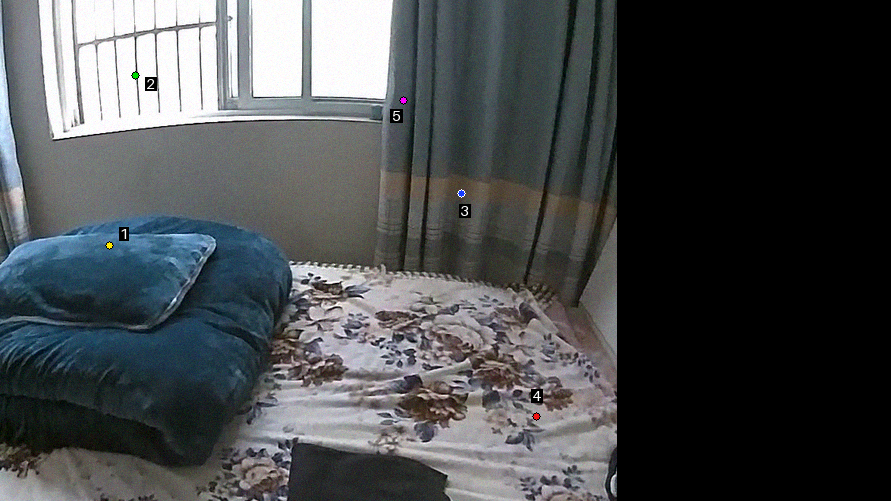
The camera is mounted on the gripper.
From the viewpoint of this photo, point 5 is 152 centimeters away.
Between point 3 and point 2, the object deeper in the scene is point 2.
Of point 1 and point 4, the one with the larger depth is point 1.
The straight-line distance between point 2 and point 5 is 111 centimeters.
